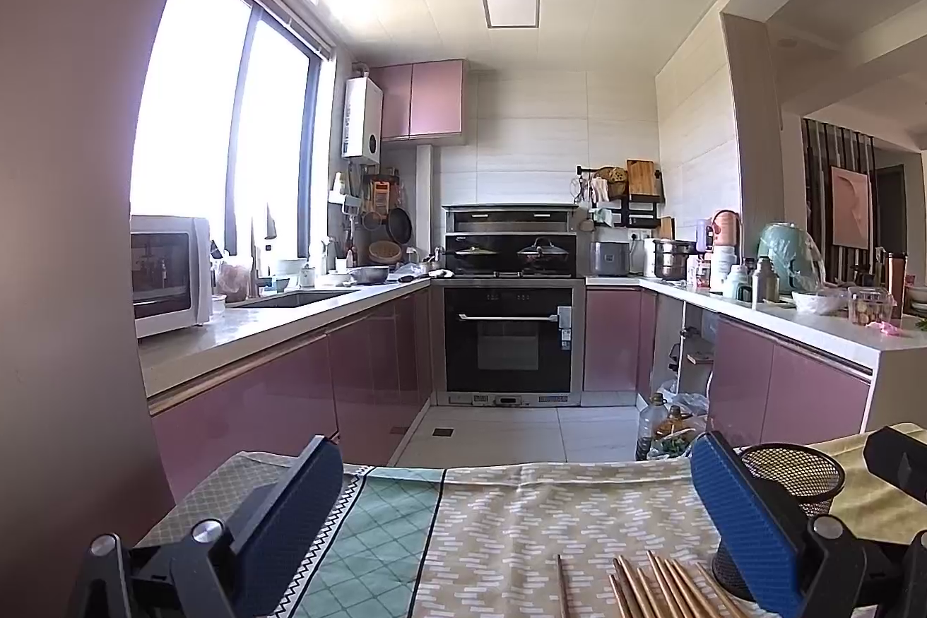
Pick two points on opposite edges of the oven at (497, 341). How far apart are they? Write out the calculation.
Real size ≈ 88.0 cm
Edges: (434, 341), (583, 341)
Size in pixels = 583 - 434 = 149 px
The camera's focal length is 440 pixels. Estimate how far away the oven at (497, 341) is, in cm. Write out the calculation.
Depth = focal length * real size / size in pixels = 440 * 88.0 / 149 = 259.9 cm
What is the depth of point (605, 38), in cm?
227.2
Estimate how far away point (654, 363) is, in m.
2.286
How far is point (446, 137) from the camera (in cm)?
274.8
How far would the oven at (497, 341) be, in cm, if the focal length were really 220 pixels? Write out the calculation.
Depth = focal length * real size / size in pixels = 220 * 88.0 / 149 = 129.9 cm
